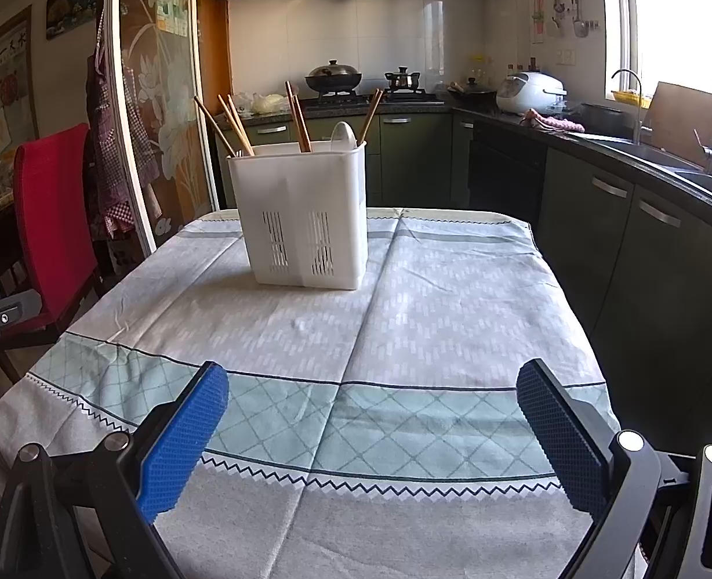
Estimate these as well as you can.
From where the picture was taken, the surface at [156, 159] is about 41.6 inches away.
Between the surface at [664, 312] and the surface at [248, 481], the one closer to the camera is the surface at [248, 481].
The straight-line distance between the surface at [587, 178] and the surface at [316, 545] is 40.0 inches.
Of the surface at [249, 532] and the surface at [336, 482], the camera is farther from the surface at [336, 482].
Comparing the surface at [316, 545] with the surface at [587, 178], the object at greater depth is the surface at [587, 178].
